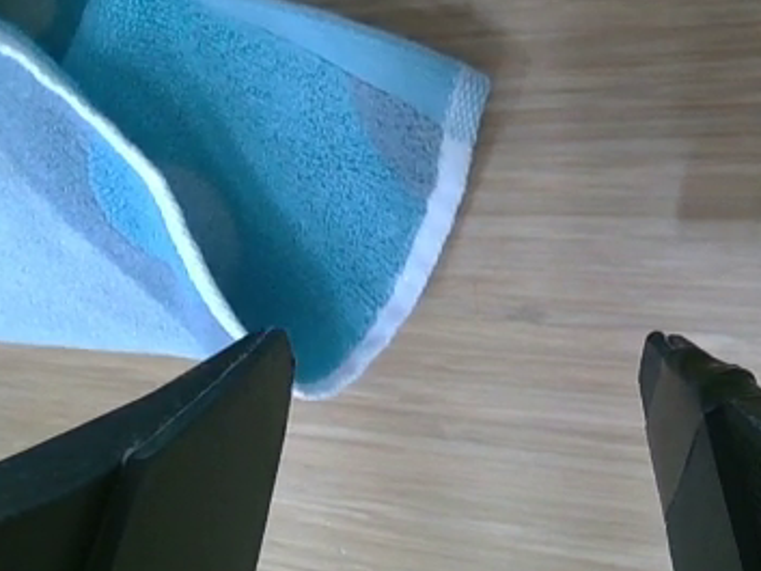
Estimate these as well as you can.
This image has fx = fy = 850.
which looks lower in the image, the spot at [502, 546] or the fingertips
the spot at [502, 546]

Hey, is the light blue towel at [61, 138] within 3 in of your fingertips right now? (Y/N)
N

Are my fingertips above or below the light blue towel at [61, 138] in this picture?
below

